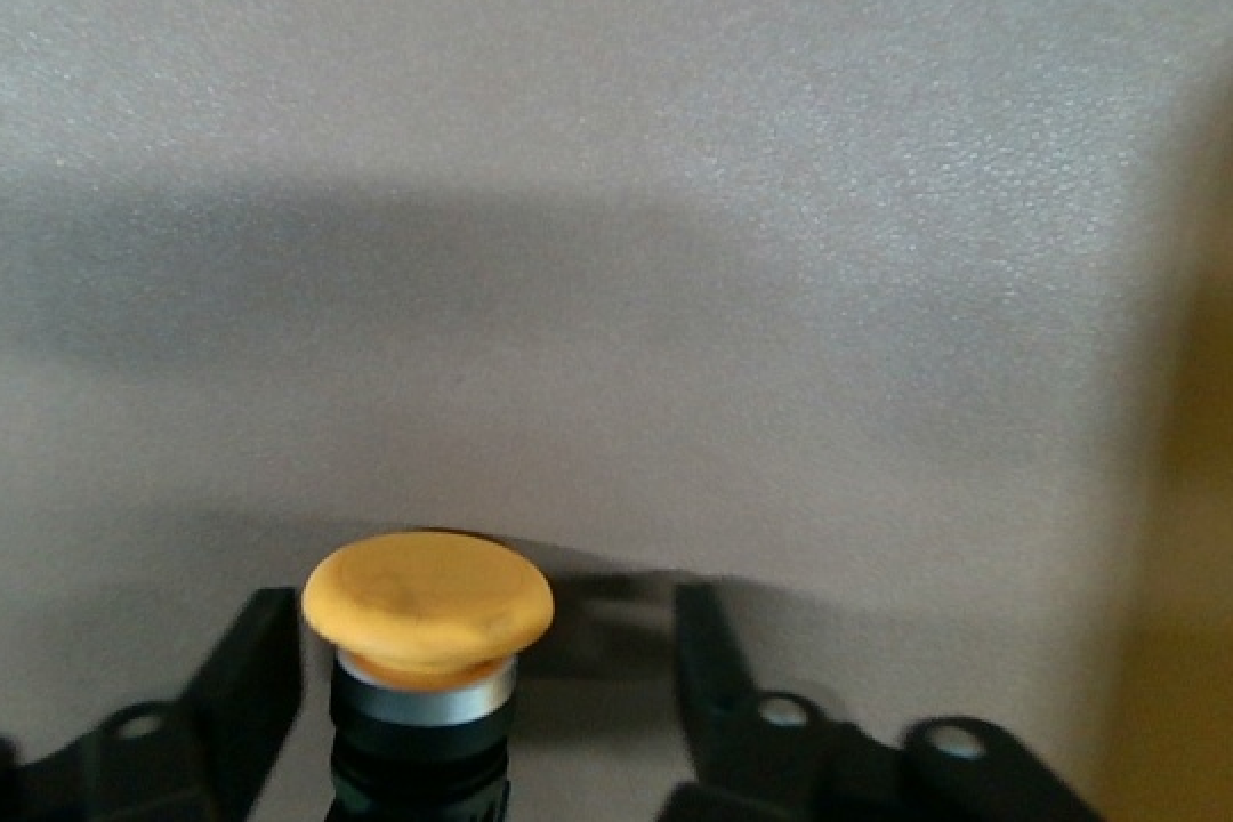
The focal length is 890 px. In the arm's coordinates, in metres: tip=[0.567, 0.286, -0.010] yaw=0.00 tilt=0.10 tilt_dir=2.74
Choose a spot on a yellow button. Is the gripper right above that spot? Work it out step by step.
Yellow button: pixel (430, 610)
Where the gripper would land: (485, 622)
Offset right in the image ≈ -0.002 m
Offset up in the image ≈ 0.018 m
Image right, in the arm's axes = (cos(yaw), sin(yaw)) = (cos(0.00), sin(0.00)) = (1.000, 0.000)
Image up, in the arm's axes = (-sin(yaw), cos(yaw)) = (0.000, 1.000)
Move = offset right * image right + offset up * image up = -0.002 * (1.000, 0.000) + 0.018 * (0.000, 1.000) = (-0.002, 0.018) m
Goal = tip + move = (0.567, 0.286) + (-0.002, 0.018) = (0.565, 0.304) m
Distance to move = sqrt((-0.002)^2 + 0.018^2) = 0.018 m
Lined up (within 0.02 m)? 0.018 < 0.02, so yes
